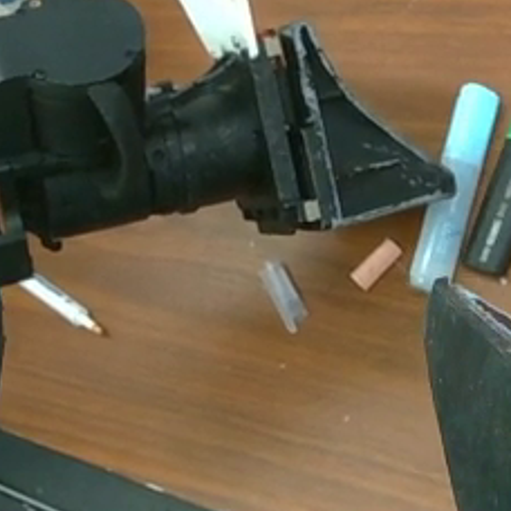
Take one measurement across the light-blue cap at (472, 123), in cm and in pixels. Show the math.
Real size ≈ 4.4 cm
Endpoints: (462, 162), (483, 86)
Size in the image = sqrt((483 - 462)^2 + (162 - 86)^2) = 79 px
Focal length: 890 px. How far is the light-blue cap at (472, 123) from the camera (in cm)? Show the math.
Distance = focal length * real size / size in the image = 890 * 4.4 / 79 = 49.6 cm
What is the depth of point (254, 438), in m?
0.499
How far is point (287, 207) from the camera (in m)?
0.410
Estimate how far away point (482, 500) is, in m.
0.117
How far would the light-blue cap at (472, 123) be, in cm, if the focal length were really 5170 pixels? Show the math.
Distance = focal length * real size / size in the image = 5170 * 4.4 / 79 = 287.9 cm
